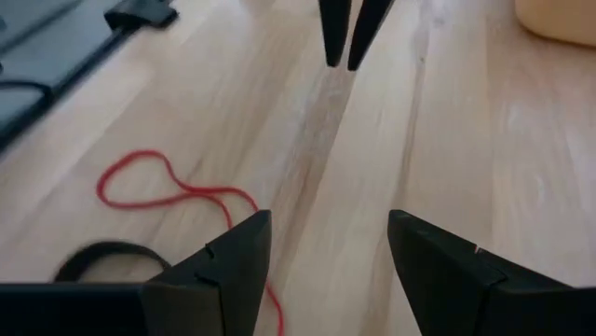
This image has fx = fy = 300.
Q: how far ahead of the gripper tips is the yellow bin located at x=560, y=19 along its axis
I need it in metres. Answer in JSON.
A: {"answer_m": 0.161}
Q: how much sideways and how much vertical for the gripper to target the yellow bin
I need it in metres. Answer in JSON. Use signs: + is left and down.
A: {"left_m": -0.189, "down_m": -0.082}
